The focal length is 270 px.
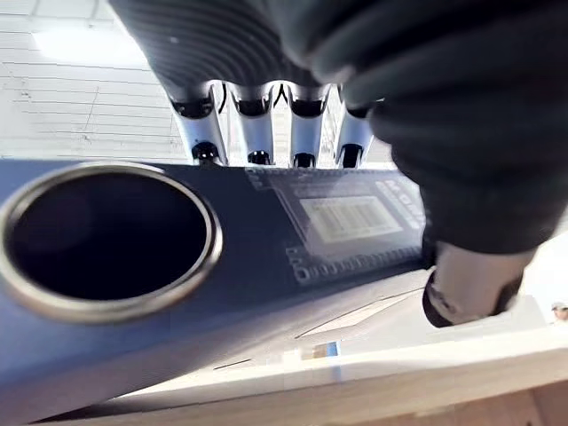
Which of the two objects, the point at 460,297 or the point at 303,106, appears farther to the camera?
the point at 303,106

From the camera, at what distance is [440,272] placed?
3.31 inches

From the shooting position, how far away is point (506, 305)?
0.073 m

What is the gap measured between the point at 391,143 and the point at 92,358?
0.277 ft

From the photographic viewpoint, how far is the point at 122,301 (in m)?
0.064

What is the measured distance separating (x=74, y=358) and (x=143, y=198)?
0.131 ft

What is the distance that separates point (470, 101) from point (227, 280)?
66 millimetres

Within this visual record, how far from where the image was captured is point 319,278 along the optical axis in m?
0.091

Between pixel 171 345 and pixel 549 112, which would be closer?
pixel 549 112

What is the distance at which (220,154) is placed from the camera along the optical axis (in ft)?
0.392

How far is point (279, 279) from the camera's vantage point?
84 millimetres

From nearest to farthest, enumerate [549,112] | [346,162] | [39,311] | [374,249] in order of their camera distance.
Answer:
1. [549,112]
2. [39,311]
3. [374,249]
4. [346,162]

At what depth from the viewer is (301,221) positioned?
9.2cm

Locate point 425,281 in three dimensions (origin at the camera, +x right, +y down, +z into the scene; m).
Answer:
(0.057, 0.026, 0.116)

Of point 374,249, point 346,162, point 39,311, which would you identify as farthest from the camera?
point 346,162

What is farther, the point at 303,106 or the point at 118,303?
the point at 303,106

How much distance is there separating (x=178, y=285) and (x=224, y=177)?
3.3 cm

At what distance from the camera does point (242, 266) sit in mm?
79

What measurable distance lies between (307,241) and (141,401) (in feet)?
0.372

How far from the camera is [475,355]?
0.200m

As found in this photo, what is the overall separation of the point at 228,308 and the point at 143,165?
0.042m

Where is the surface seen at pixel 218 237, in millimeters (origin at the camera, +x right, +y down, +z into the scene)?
(-20, 5, 75)

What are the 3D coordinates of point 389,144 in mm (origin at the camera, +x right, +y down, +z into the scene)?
(22, -18, 62)
